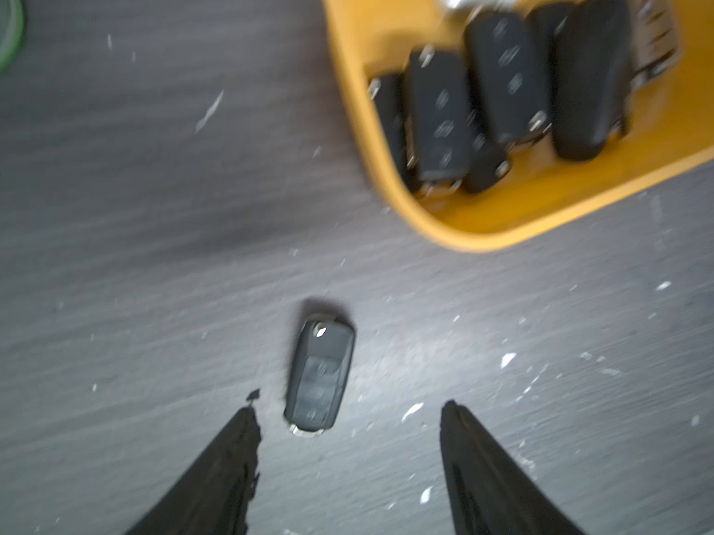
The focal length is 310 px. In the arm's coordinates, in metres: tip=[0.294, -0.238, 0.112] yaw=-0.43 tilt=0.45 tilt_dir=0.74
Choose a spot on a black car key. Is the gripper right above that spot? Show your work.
Black car key: at (322, 361)
Spot straight below the gripper: (319, 340)
Error right in the image: about 0.001 m
Error up in the image: about -0.012 m
Image right, in the arm's axes = (cos(yaw), sin(yaw)) = (cos(-0.43), sin(-0.43)) = (0.909, -0.417)
Image up, in the arm's axes = (-sin(yaw), cos(yaw)) = (0.417, 0.909)
Move = error right * image right + error up * image up = 0.001 * (0.909, -0.417) + (-0.012) * (0.417, 0.909) = (-0.004, -0.011) m
New position = tip + move = (0.294, -0.238) + (-0.004, -0.011) = (0.290, -0.249) m
Length of the move = sqrt((-0.004)^2 + (-0.011)^2) = 0.012 m
Lined up (within 0.02 m)? 0.012 < 0.02, so yes
